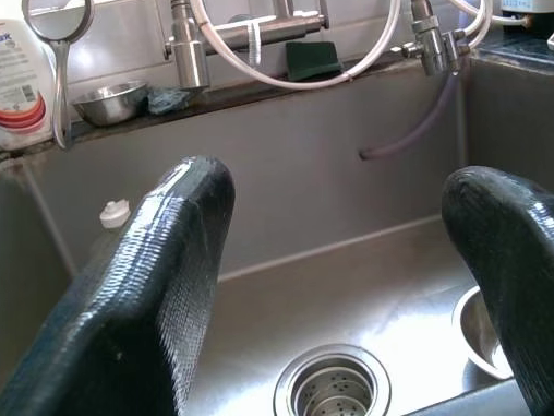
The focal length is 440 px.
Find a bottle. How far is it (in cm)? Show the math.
Location: (7, 63)
Opposite edges: (8, 18), (8, 150)
Span in pixels = 150 - 18 = 132 px
Physical span: about 13.4 cm
Distance = focal length * physical span / span in pixels = 440 * 13.4 / 132 = 44.7 cm
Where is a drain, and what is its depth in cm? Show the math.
Location: (334, 380)
Opposite edges: (279, 380), (388, 380)
Span in pixels = 388 - 279 = 109 px
Physical span: about 10.4 cm
Distance = focal length * physical span / span in pixels = 440 * 10.4 / 109 = 42.0 cm
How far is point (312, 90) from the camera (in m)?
0.508
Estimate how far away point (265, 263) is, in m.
0.567
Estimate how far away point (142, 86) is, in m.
0.495
